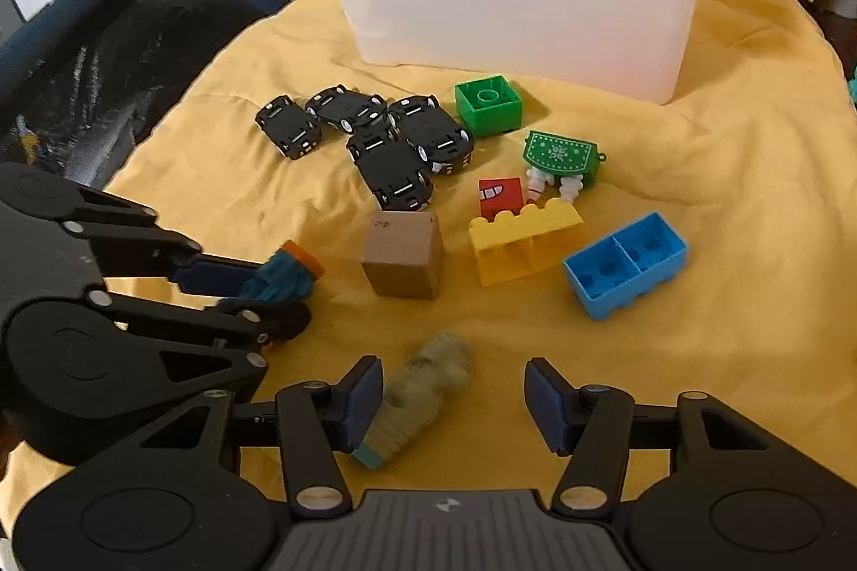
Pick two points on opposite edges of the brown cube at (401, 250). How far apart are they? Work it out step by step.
Real span ≈ 3.9 cm
Endpoints: (400, 298), (403, 212)
Span in the image = √((403 − 400)² + (298 − 212)²) = 86 px
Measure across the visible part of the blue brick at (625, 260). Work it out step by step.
Real span ≈ 2.9 cm
Endpoints: (610, 233), (644, 294)
Span in the image = √((644 − 610)² + (294 − 233)²) = 70 px
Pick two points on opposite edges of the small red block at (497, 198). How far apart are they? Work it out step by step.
Real span ≈ 2.1 cm
Endpoints: (479, 201), (524, 196)
Span in the image = √((524 − 479)² + (201 − 196)²) = 45 px
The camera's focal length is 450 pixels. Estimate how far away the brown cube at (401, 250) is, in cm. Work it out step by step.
Depth = focal length × real span / span in the image = 450 × 3.9 / 86 = 20.4 cm
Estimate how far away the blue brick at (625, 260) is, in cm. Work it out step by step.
Depth = focal length × real span / span in the image = 450 × 2.9 / 70 = 18.6 cm
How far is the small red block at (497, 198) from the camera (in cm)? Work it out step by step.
Depth = focal length × real span / span in the image = 450 × 2.1 / 45 = 21.0 cm
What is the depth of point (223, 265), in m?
0.182
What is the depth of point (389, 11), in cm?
27.1
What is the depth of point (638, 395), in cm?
16.3
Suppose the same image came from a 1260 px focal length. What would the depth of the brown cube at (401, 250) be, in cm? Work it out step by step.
Depth = focal length × real span / span in the image = 1260 × 3.9 / 86 = 57.1 cm
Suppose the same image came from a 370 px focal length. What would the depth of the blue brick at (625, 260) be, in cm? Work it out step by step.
Depth = focal length × real span / span in the image = 370 × 2.9 / 70 = 15.3 cm
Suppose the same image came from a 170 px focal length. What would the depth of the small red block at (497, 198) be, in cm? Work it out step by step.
Depth = focal length × real span / span in the image = 170 × 2.1 / 45 = 7.9 cm
